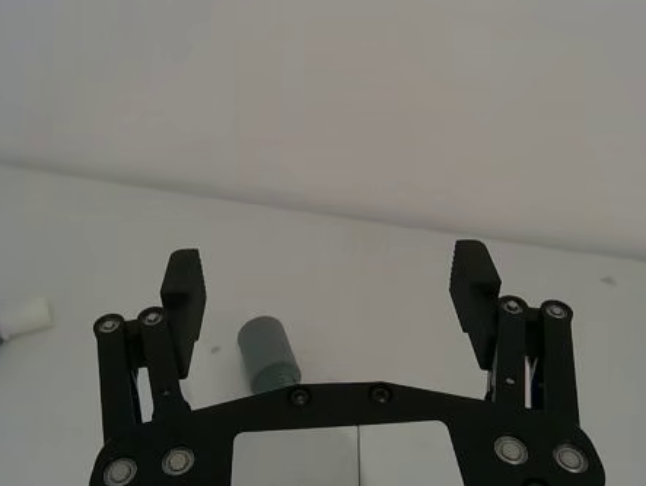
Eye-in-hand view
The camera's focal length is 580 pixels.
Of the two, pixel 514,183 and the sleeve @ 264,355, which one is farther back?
pixel 514,183
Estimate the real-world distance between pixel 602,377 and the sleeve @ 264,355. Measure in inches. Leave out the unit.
7.9
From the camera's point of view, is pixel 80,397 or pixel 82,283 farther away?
pixel 82,283
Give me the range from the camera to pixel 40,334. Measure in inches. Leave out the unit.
13.3
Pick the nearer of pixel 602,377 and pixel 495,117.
pixel 602,377
